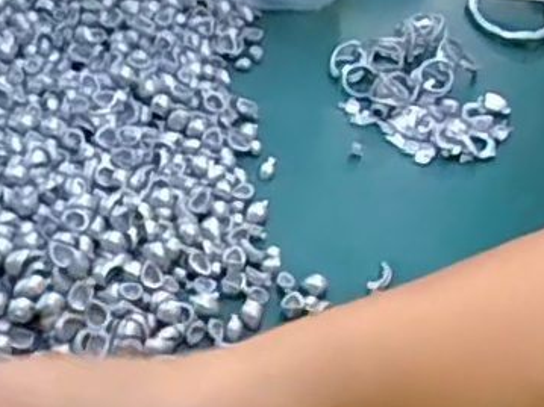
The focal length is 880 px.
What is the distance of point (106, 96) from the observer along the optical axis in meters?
0.443

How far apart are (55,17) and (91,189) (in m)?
0.129

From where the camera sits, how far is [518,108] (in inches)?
18.83

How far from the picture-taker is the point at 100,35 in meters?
0.478

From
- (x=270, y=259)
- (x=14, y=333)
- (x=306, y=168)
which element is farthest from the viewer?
(x=306, y=168)

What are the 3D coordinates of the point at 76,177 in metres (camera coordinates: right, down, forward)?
(-0.087, -0.011, 0.405)

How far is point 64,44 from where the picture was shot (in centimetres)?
47.5

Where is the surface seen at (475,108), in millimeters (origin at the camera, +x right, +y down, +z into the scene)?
(110, -52, 475)

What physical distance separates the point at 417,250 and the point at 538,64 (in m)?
0.167

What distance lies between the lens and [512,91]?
0.488 m

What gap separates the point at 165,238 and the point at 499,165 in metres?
0.181

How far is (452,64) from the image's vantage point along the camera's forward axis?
49.1 cm

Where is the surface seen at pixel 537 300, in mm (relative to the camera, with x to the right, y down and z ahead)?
(90, 33, 294)

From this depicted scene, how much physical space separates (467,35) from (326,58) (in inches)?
3.39

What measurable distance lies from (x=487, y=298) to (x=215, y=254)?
13.8 centimetres

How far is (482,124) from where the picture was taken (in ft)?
1.537

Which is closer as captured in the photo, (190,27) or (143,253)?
(143,253)

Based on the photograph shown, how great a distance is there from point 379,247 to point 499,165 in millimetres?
91

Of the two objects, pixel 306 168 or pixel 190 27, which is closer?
pixel 306 168

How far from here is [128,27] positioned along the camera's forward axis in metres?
0.478

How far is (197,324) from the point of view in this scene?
1.213 ft

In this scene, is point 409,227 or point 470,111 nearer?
point 409,227

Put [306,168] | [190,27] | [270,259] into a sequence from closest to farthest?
[270,259], [306,168], [190,27]
